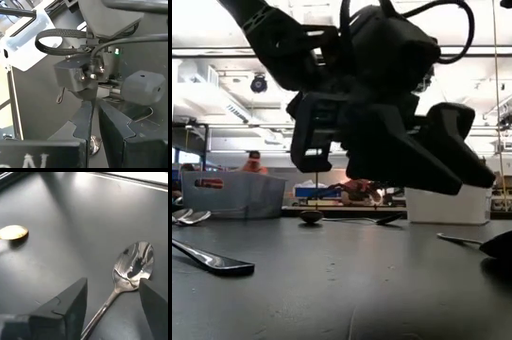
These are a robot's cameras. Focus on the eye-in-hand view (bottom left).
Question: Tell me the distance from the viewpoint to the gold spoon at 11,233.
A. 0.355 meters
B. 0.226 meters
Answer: B

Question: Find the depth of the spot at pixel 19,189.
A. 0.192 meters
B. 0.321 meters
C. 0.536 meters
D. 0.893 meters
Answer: B

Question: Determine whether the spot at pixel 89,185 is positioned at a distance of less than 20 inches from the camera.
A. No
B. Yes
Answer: B

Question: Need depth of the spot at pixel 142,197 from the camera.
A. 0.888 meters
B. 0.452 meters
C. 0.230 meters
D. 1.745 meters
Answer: C

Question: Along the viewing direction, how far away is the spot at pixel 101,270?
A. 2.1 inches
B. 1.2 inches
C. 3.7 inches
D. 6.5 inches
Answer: D

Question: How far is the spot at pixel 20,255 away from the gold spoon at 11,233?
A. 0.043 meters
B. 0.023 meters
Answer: A

